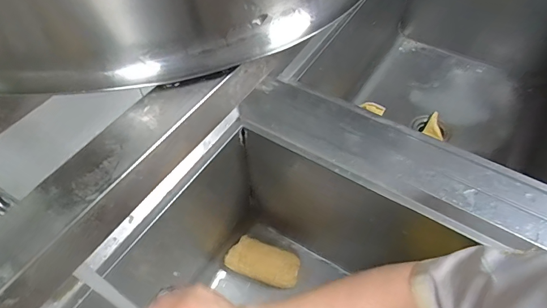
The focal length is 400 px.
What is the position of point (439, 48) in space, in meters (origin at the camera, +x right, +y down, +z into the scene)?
(0.620, -0.394, 1.490)

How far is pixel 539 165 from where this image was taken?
4.372 ft

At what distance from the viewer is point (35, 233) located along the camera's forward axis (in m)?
0.14

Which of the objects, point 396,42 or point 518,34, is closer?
point 518,34

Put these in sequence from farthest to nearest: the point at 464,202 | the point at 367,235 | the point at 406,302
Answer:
the point at 367,235 > the point at 464,202 > the point at 406,302

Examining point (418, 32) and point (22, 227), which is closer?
point (22, 227)

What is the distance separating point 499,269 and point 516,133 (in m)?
1.23

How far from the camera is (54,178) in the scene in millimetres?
157

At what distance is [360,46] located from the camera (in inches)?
58.33

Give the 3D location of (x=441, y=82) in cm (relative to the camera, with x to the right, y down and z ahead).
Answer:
(58.9, -25.0, 140.3)

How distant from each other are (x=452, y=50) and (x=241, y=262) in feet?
3.62

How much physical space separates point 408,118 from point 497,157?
34.8cm

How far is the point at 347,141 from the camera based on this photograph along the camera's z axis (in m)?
0.71

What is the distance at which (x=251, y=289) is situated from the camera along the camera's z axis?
963 mm

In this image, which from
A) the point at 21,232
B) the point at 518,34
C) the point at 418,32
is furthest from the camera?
the point at 418,32

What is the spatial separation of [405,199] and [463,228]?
96 millimetres

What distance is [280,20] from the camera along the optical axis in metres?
0.27

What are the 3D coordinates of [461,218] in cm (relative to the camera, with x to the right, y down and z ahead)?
(29.6, 10.1, 62.7)

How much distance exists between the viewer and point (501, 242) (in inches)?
23.80

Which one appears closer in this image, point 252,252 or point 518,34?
point 252,252

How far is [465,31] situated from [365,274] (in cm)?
125.9

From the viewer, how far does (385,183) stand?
26.39 inches

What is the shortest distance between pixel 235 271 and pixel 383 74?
2.915 feet
